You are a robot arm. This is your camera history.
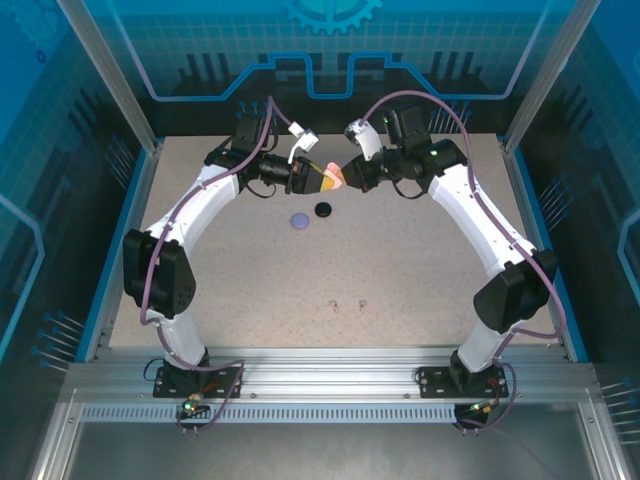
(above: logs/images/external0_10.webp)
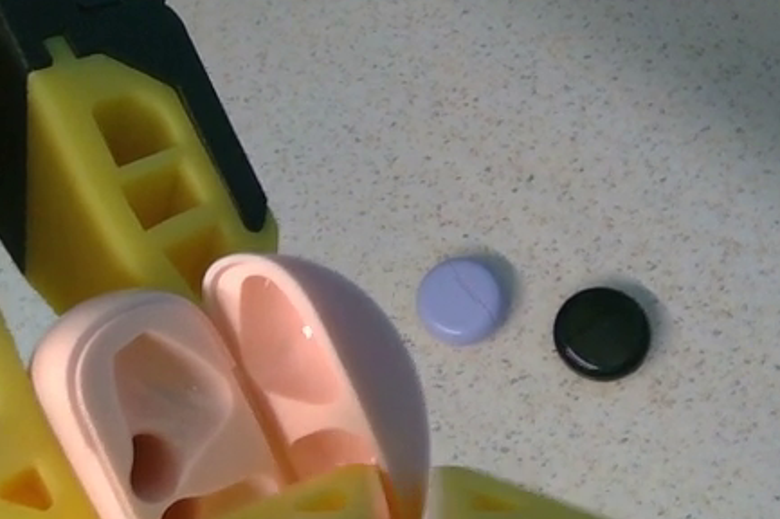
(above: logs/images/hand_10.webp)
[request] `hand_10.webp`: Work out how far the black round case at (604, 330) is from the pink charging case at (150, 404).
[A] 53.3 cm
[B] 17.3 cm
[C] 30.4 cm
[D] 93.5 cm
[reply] [C]
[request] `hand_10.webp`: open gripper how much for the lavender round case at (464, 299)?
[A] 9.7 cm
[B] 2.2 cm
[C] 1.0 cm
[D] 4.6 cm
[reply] [D]
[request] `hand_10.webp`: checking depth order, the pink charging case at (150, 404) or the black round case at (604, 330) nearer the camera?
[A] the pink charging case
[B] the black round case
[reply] [A]
